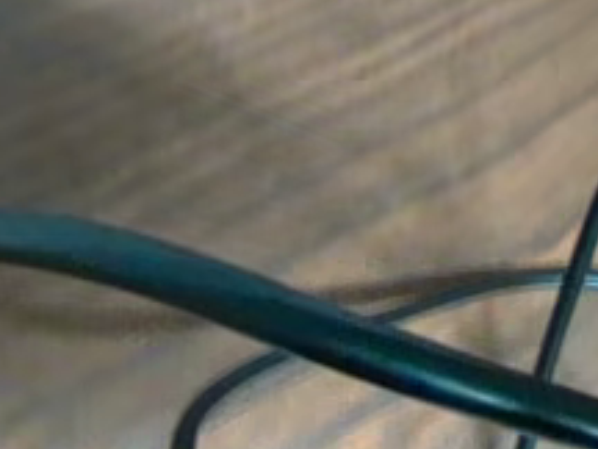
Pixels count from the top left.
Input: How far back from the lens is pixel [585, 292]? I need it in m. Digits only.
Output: 0.227
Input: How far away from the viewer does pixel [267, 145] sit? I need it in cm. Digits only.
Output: 21.7
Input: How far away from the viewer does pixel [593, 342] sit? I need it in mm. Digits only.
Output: 223
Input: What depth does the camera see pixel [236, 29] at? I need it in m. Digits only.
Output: 0.223
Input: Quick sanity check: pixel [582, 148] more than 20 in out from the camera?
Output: No
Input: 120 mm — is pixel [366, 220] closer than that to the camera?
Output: No
